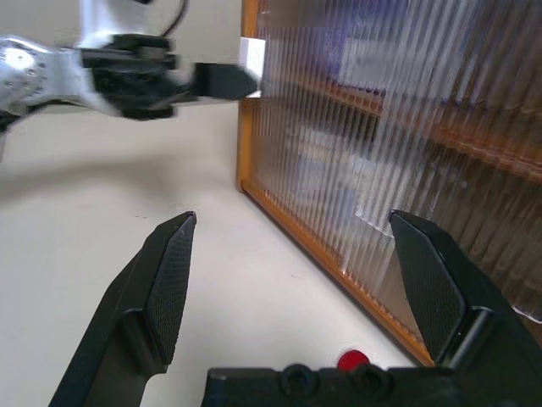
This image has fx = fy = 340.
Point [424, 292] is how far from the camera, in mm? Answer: ~83 millimeters.
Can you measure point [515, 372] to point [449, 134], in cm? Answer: ~15.2 centimeters.
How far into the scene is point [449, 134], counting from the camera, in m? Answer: ~0.184 meters.
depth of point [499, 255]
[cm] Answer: ~18.1 centimeters.
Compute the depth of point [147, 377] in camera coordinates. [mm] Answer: ~74 millimeters.
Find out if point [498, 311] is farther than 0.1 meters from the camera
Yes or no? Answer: No.
